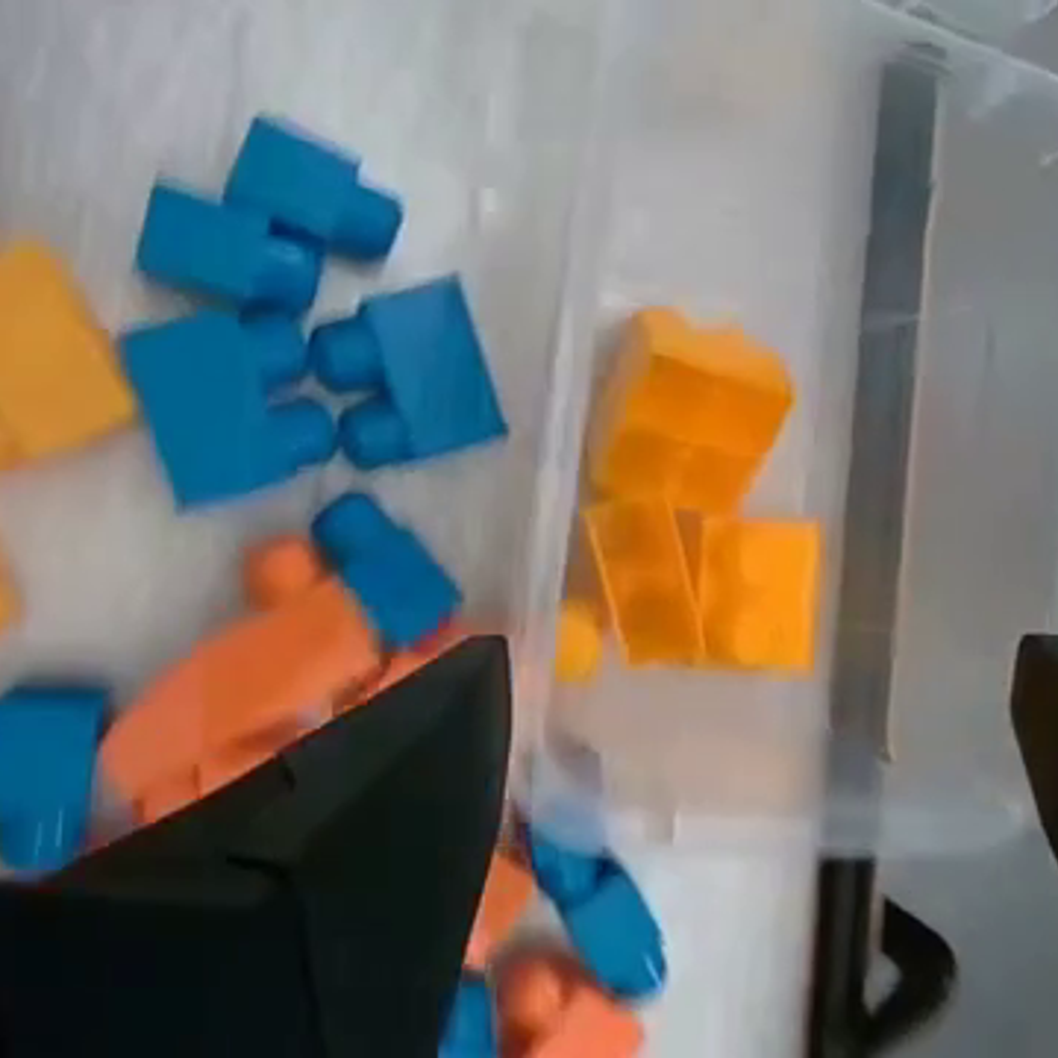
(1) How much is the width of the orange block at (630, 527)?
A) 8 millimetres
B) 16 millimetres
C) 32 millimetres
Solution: C
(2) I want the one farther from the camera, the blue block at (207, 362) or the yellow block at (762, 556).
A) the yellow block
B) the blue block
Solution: A
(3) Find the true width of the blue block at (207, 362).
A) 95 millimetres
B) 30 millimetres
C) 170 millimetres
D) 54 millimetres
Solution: D
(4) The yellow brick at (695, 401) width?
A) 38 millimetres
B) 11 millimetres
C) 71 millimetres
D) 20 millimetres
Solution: C
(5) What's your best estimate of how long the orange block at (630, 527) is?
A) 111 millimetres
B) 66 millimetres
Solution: B
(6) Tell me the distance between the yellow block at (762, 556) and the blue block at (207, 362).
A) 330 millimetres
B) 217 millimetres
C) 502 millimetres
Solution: B
